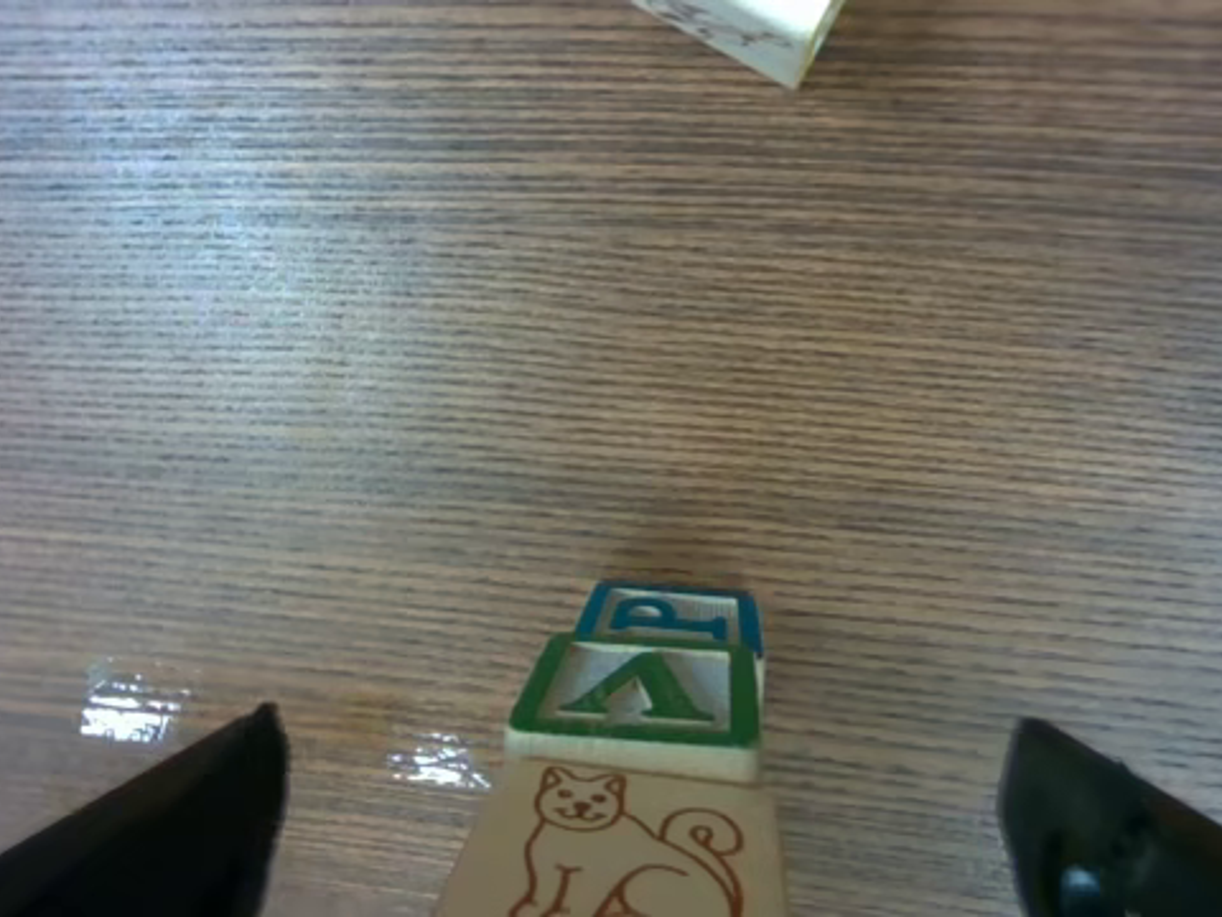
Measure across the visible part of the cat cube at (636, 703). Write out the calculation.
Physical span ≈ 3.0 cm
Edges: (523, 691), (759, 717)
Span in pixels = √((759 − 523)² + (717 − 691)²) = 237 px
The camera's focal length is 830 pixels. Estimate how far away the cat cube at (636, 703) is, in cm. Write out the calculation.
Distance from the camera = focal length × physical span ÷ span in pixels = 830 × 3.0 ÷ 237 = 10.5 cm
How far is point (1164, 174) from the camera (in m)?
0.13
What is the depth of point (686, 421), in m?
0.15
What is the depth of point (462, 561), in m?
0.15
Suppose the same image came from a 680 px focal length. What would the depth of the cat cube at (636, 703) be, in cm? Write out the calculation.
Distance from the camera = focal length × physical span ÷ span in pixels = 680 × 3.0 ÷ 237 = 8.6 cm
